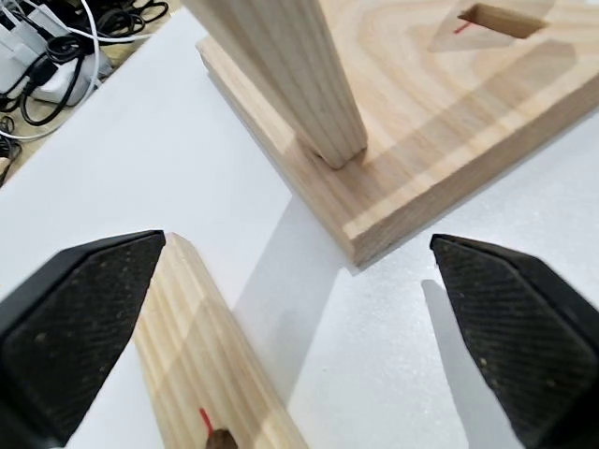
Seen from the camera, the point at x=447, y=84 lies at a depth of 127 mm.
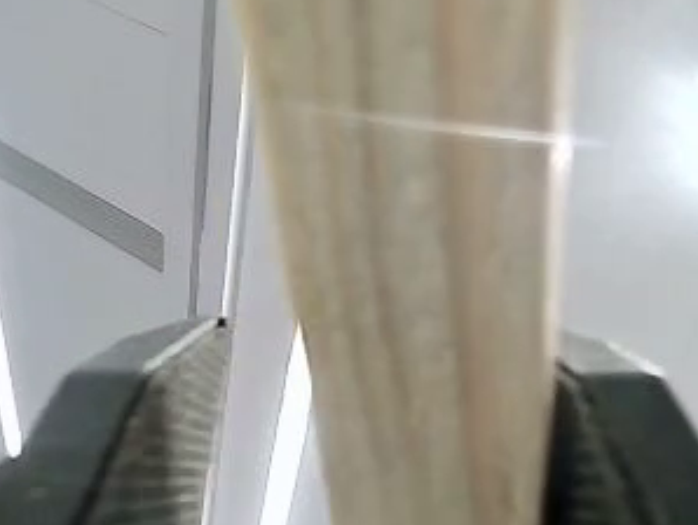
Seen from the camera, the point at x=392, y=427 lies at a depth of 68 mm.
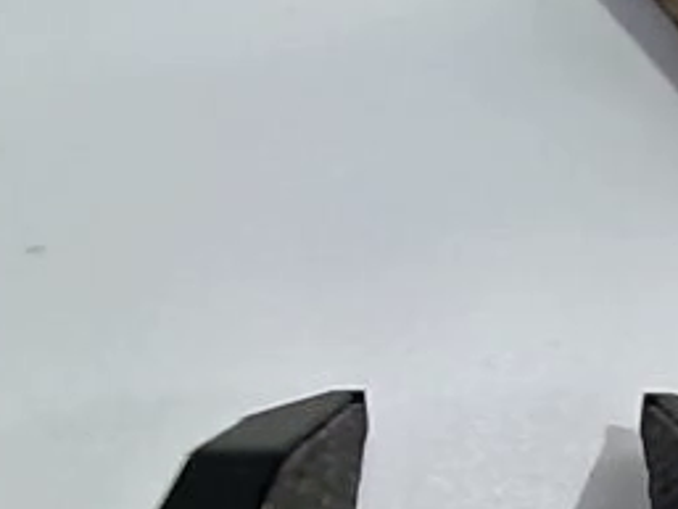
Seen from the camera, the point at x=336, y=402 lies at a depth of 88 mm.
